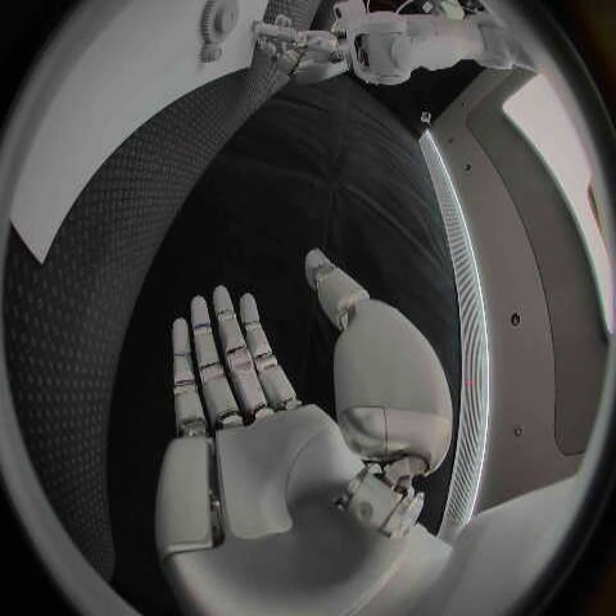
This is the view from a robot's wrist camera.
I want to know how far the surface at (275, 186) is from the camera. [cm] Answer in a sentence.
It's roughly 73.5 centimetres from the lens.

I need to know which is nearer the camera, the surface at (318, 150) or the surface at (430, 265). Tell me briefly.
The surface at (318, 150).

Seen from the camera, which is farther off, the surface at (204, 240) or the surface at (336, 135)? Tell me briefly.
The surface at (336, 135).

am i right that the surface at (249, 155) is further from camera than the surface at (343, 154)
No.

